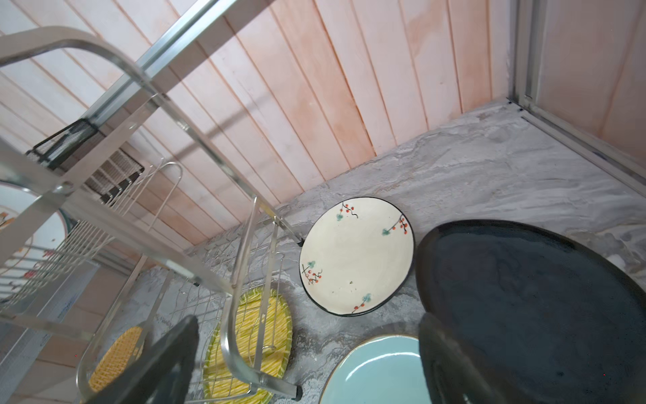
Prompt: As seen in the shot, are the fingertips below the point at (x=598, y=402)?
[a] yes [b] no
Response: [b] no

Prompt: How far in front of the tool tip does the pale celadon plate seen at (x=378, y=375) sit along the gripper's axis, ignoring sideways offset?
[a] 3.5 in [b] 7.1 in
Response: [a] 3.5 in

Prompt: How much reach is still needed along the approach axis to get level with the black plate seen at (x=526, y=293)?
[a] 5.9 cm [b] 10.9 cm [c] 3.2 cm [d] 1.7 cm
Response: [b] 10.9 cm

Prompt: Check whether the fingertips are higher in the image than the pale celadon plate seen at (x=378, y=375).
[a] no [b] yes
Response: [b] yes

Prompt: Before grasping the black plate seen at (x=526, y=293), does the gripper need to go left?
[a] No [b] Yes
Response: [a] No

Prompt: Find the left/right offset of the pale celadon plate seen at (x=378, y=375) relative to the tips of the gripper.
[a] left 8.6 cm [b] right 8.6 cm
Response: [b] right 8.6 cm

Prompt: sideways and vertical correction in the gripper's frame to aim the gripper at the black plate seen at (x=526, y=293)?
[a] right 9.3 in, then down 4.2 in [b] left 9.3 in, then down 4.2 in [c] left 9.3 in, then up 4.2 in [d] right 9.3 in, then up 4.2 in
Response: [a] right 9.3 in, then down 4.2 in

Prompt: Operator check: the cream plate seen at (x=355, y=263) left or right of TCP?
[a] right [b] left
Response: [a] right

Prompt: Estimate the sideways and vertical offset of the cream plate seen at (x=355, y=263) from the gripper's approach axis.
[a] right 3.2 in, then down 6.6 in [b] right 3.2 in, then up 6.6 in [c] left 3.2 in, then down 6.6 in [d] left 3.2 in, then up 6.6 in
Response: [a] right 3.2 in, then down 6.6 in

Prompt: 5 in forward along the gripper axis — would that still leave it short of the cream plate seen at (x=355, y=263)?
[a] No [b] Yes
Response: [b] Yes

